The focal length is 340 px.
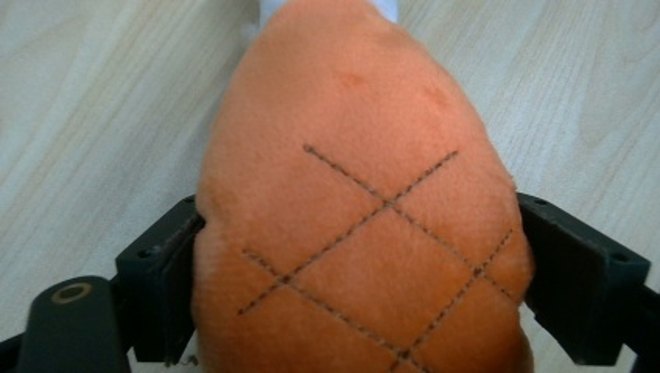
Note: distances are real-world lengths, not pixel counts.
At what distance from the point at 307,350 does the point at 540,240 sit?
5.8cm

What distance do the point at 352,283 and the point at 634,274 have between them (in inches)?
2.06

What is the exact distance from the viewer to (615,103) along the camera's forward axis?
122 mm

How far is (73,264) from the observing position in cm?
10.1

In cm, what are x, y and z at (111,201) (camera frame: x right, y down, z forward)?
(-6.8, 0.4, 10.4)

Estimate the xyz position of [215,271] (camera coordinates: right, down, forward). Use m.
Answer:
(-0.022, 0.016, 0.064)

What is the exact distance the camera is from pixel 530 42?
122mm

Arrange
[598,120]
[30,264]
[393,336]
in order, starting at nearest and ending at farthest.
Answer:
[393,336] < [30,264] < [598,120]

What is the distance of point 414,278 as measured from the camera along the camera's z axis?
6.2 centimetres

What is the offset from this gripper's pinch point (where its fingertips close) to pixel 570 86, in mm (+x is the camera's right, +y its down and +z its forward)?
(78, -44, 8)

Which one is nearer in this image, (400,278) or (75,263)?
(400,278)

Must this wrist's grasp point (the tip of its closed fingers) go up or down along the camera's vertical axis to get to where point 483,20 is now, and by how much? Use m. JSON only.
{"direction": "up", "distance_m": 0.068}

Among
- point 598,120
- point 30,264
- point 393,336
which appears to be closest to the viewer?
point 393,336

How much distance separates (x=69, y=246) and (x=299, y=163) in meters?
0.086

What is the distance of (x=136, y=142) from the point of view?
107 millimetres

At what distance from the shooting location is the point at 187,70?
11.1 cm

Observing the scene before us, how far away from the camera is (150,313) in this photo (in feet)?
0.209

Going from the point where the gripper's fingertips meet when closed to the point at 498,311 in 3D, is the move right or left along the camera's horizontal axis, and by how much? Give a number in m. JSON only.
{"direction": "right", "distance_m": 0.023}

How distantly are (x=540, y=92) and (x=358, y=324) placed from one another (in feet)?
0.360

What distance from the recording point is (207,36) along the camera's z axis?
113 mm

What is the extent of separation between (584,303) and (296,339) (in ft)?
0.188

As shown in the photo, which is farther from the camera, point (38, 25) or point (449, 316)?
point (38, 25)

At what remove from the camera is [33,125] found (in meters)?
0.105

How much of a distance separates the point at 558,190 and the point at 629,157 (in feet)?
0.101

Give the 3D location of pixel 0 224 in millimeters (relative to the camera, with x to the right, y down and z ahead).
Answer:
(-99, 11, 101)

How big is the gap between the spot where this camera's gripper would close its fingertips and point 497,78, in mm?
68

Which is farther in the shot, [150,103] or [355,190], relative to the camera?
[150,103]
